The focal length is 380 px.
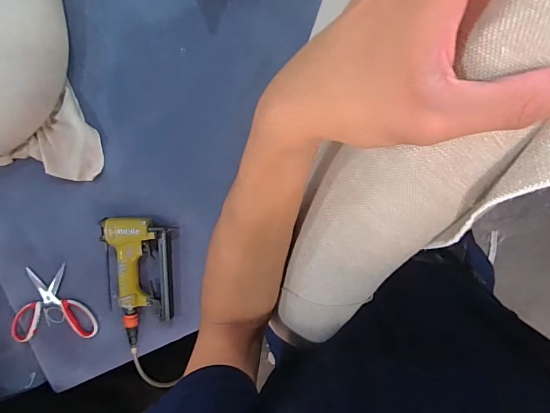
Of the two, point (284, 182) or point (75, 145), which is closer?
point (284, 182)

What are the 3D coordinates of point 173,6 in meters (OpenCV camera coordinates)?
(-0.189, -0.369, 0.693)

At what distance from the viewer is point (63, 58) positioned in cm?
70.4

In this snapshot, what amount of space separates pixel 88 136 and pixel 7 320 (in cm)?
46.8

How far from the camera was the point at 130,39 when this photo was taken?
2.292 ft

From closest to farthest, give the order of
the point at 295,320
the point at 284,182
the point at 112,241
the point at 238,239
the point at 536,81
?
the point at 536,81
the point at 284,182
the point at 238,239
the point at 295,320
the point at 112,241

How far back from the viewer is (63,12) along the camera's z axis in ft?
2.278

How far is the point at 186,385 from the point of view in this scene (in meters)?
0.290

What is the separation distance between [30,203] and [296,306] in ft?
2.209

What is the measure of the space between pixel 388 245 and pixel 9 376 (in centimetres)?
90.7

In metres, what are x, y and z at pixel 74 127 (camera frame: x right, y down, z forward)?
(-0.379, -0.149, 0.699)

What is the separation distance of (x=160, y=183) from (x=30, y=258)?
32.5 centimetres

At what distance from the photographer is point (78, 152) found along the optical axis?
70.8 cm

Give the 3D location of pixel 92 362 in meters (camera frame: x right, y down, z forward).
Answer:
(-0.378, 0.324, 0.770)

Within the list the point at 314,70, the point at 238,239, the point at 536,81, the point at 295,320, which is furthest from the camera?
the point at 295,320

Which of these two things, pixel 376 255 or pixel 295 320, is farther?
pixel 295 320

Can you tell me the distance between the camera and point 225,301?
31.3 cm

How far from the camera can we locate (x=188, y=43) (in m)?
0.693

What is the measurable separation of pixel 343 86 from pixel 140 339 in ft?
2.368

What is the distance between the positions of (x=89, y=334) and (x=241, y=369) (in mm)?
582

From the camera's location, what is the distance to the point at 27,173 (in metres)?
0.739

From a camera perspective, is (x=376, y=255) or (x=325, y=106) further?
(x=376, y=255)

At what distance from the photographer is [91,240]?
0.735 m
